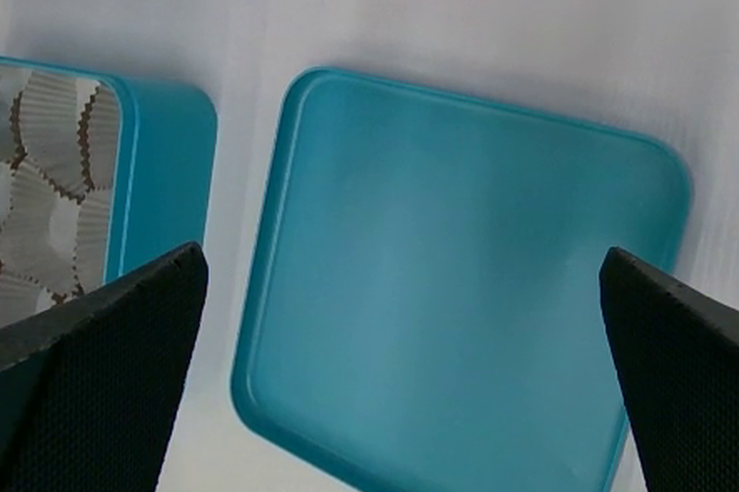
Q1. Which side of centre would the teal box located at x=167, y=117 appear on in a copy of this photo wrongly mirrored left-to-right twice, left or right?
A1. left

Q2. Which direction, left or right, would you tug the teal box located at x=167, y=117 to get it farther from the middle of the image?
A2. left

